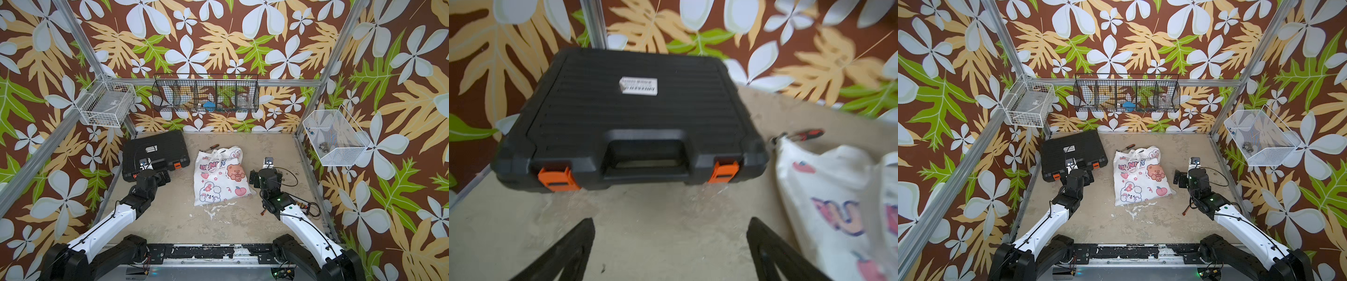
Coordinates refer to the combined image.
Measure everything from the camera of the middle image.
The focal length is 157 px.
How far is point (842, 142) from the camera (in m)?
0.364
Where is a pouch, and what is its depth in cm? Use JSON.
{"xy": [827, 195], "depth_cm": 24.5}
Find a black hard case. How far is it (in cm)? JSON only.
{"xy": [634, 117], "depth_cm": 23.4}
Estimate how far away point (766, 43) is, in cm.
40.2
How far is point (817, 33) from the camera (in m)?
0.363
